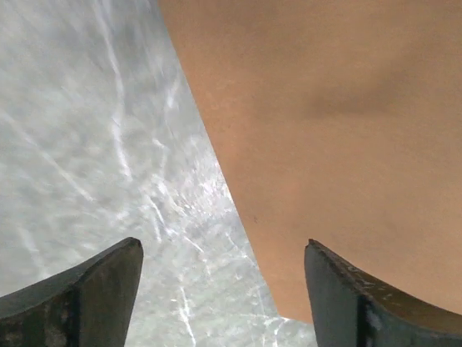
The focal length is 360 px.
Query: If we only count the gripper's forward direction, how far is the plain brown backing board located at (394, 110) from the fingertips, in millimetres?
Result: 60
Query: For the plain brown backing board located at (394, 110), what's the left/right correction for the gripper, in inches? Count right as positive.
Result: 3.2
